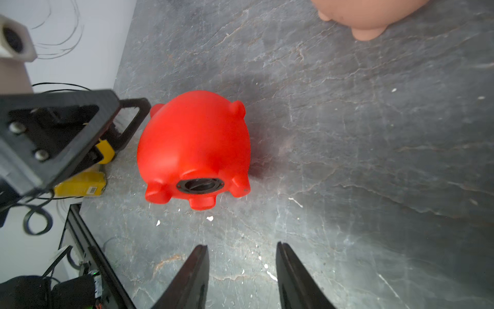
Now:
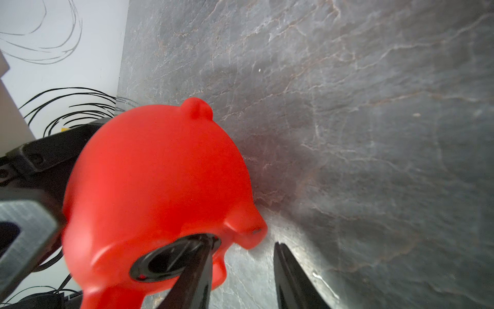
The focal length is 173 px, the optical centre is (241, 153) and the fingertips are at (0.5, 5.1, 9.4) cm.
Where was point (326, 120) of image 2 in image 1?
[296, 113]
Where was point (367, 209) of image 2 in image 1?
[316, 156]
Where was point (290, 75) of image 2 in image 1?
[276, 88]
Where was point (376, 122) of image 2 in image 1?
[320, 113]
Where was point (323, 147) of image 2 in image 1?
[294, 127]
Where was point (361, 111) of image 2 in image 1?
[313, 107]
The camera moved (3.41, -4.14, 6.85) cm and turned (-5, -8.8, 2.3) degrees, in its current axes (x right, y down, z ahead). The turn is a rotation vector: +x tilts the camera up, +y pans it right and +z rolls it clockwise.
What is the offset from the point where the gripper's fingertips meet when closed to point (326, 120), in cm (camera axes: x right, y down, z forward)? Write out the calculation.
In image 1: (296, 113)
Lens distortion: small
With the camera's turn undone = (296, 113) rotated by (5, 8.8, -2.3) degrees = (327, 91)
Disparity in y = 91 - 120 = -29 px
Pixels from centre = 91 - 153 = -62 px
Depth = (focal length × move down - pixels from centre × move ahead) / disparity = (173 × (-4.14) - (-62) × 6.85) / (-29) = (-716.22 - (-424.7)) / (-29) = -291.52 / (-29) = 10.1 cm
Right of the camera = (x - centre x) × depth / focal length = (326 - 241) × 10.1 / 173 = 5.0 cm
Down from the camera = (y - centre y) × depth / focal length = (120 - 153) × 10.1 / 173 = -1.9 cm
From the fingertips = (right, down, depth) - fingertips = (5.0, -1.9, 10.1) - (0.5, 5.1, 9.4) = (4.5, -7.0, 0.7) cm
Between the fingers? no
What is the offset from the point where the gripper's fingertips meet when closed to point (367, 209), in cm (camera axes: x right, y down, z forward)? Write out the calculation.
In image 1: (316, 156)
Lens distortion: small
With the camera's turn undone = (316, 156) rotated by (5, 8.8, -2.3) degrees = (350, 137)
Disparity in y = 137 - 209 = -72 px
Pixels from centre = 137 - 153 = -16 px
Depth = (focal length × move down - pixels from centre × move ahead) / disparity = (173 × (-4.14) - (-16) × 6.85) / (-72) = (-716.22 - (-109.6)) / (-72) = -606.62 / (-72) = 8.4 cm
Right of the camera ≈ 6.2 cm
Down from the camera ≈ 2.5 cm
From the fingertips = (right, down, depth) - fingertips = (6.2, 2.5, 8.4) - (0.5, 5.1, 9.4) = (5.7, -2.6, -1.0) cm
Between the fingers? no
